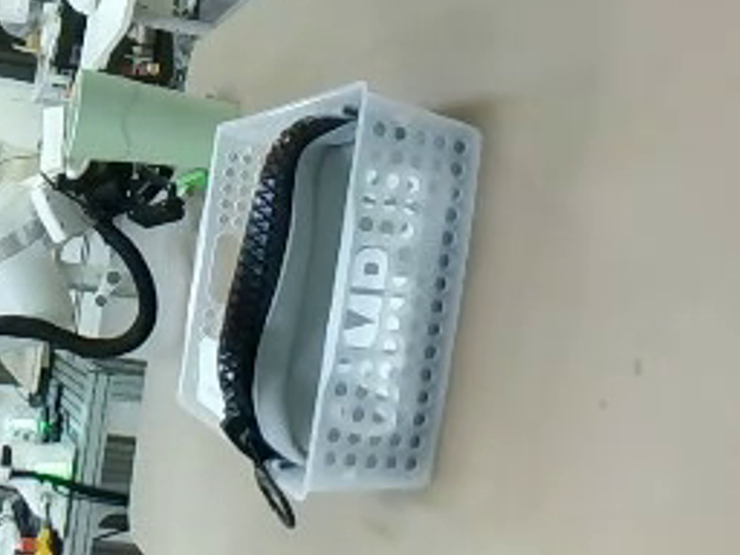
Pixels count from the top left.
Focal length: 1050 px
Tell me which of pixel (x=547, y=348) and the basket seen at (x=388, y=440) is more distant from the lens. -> The basket seen at (x=388, y=440)
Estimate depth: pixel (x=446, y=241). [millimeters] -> Approx. 561 mm
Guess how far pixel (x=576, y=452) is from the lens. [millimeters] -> Approx. 443 mm
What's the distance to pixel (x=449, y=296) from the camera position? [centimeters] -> Approx. 55.9 cm
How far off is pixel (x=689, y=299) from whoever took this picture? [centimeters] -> Approx. 38.9 cm
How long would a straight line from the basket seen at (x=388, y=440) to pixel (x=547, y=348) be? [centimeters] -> Approx. 11.7 cm
